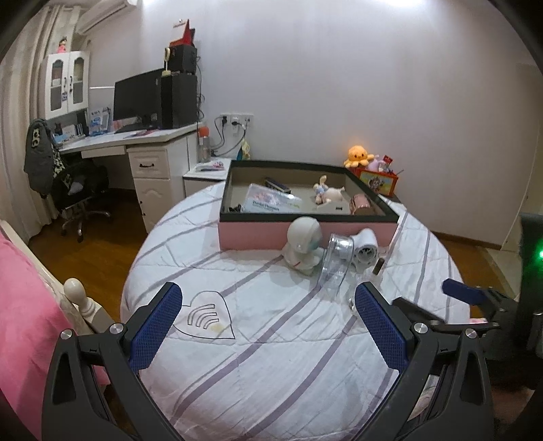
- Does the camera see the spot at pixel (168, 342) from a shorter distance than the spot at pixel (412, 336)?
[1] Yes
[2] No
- 2
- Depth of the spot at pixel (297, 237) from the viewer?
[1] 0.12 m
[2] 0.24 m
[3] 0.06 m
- 2
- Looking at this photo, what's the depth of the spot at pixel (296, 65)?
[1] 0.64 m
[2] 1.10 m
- 2
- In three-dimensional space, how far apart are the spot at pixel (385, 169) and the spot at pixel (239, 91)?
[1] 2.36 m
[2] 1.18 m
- 2
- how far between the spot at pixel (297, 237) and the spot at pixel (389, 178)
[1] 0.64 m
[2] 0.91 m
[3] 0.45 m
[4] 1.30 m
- 4
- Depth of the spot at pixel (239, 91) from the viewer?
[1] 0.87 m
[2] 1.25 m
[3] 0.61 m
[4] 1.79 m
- 2
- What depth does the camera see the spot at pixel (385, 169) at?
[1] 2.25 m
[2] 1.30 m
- 2
